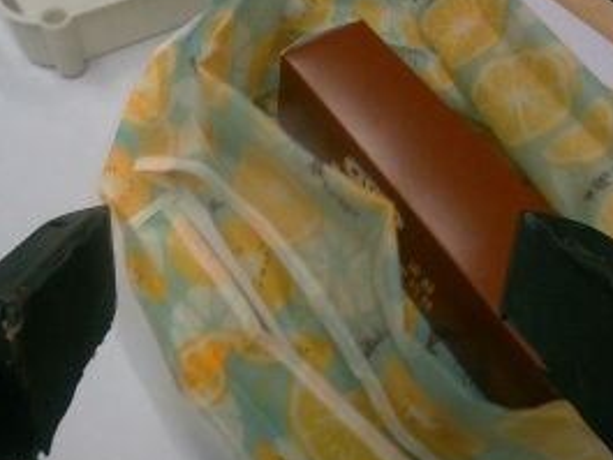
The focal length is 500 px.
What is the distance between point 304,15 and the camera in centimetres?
28.7

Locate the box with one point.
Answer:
(417, 188)

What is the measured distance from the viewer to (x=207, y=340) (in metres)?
0.212

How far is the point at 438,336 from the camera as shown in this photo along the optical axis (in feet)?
0.747

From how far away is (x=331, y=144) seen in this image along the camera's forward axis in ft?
0.752

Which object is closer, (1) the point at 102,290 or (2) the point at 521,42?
(1) the point at 102,290

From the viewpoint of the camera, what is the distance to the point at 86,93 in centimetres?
27.2

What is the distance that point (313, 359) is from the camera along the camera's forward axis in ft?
0.666

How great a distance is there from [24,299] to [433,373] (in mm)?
118

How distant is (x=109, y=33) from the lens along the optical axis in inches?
10.82

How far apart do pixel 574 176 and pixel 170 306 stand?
180 millimetres

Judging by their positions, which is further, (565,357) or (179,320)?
(179,320)

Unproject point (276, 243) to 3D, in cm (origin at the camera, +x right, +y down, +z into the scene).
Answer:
(-1.4, 0.6, 21.7)

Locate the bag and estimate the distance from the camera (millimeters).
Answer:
(313,283), 210 millimeters

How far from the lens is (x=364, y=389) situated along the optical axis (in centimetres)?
19.9

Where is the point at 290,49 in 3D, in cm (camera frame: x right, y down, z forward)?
(-0.8, -8.5, 23.5)

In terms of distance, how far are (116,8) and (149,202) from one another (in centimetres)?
11.4

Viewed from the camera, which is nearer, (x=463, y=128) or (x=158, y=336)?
(x=158, y=336)

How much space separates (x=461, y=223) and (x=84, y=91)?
8.41 inches
